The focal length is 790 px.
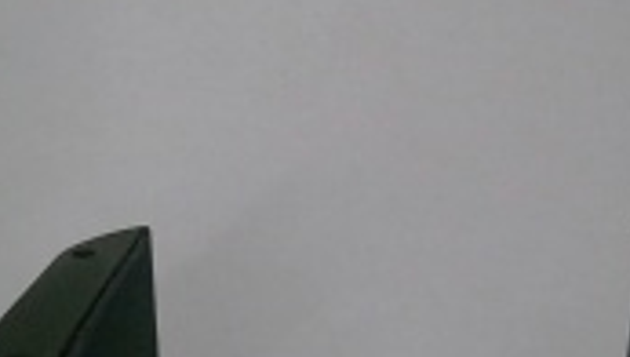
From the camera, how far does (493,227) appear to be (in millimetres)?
212

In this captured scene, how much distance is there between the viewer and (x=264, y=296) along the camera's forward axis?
18.4 cm

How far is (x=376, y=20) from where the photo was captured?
0.794 feet

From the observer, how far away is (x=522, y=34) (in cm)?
25.6

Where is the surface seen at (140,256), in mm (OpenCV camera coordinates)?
(-23, 10, 103)

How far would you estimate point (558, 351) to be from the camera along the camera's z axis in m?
0.196

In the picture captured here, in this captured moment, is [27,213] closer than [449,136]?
Yes

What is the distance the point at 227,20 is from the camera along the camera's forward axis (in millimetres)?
227

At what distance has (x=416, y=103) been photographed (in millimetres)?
228

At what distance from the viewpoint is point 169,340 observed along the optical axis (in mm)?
172

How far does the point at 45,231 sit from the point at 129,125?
36 millimetres

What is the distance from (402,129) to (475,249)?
0.040 meters

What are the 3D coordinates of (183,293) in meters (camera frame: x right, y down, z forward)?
(-0.030, 0.026, 0.179)

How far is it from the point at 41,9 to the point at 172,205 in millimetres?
66

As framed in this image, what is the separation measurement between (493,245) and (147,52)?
104 millimetres

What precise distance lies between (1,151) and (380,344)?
100 millimetres

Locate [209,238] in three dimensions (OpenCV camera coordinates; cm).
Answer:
(-2.5, 1.5, 18.8)

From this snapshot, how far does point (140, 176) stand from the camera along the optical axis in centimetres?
19.3

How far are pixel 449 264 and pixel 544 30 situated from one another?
97mm
